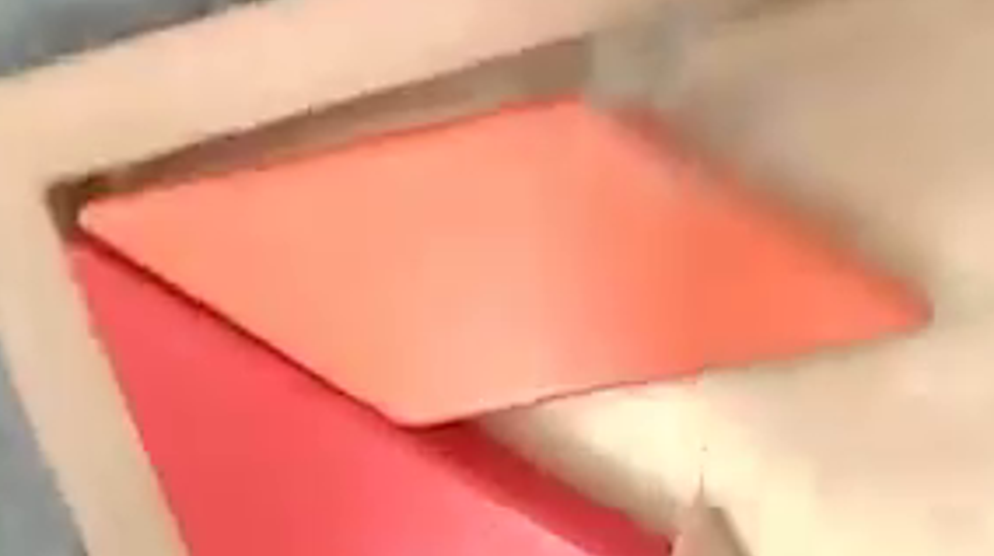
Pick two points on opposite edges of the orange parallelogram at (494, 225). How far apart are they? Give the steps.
Real size ≈ 2.6 cm
Edge pixels: (474, 118), (528, 400)
Apparent size = √((528 - 474)² + (400 - 118)²) = 287 px
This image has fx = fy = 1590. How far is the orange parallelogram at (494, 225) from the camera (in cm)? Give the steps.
Distance from the camera = focal length × real size / apparent size = 1590 × 2.6 / 287 = 14.4 cm
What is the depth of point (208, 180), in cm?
14.3
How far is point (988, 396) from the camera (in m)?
0.147
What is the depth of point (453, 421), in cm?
15.4
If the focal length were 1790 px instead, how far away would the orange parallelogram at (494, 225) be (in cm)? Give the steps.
Distance from the camera = focal length × real size / apparent size = 1790 × 2.6 / 287 = 16.2 cm
